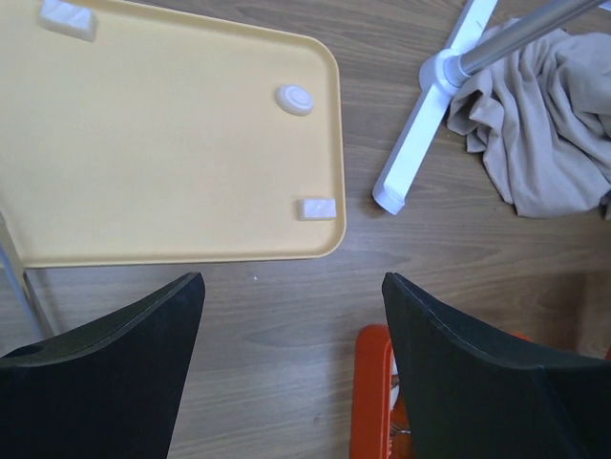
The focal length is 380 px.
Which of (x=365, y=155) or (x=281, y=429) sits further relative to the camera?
(x=365, y=155)

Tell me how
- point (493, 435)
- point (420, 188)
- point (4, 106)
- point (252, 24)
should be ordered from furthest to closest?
1. point (420, 188)
2. point (252, 24)
3. point (4, 106)
4. point (493, 435)

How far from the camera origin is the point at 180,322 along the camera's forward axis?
0.402 ft

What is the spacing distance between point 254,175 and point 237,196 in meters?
0.026

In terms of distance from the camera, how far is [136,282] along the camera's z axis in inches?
12.16

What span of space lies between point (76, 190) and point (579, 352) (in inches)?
24.17

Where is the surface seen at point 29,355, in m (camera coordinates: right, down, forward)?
(-0.053, 0.023, 0.070)

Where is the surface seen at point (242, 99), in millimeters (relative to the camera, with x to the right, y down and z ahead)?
(-62, -127, 353)

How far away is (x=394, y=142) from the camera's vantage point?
1.360 ft

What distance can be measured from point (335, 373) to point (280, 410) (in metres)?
0.063

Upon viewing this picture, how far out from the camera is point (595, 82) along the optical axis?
43.6cm

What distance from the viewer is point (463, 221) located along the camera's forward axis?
1.448 ft

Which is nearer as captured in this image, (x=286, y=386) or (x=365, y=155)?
(x=286, y=386)

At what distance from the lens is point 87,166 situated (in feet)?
0.987

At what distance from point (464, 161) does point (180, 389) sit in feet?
1.390

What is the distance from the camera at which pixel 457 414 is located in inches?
3.00

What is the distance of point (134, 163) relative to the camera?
12.37 inches

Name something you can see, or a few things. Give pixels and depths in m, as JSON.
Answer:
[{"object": "table", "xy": [286, 335], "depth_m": 0.352}]
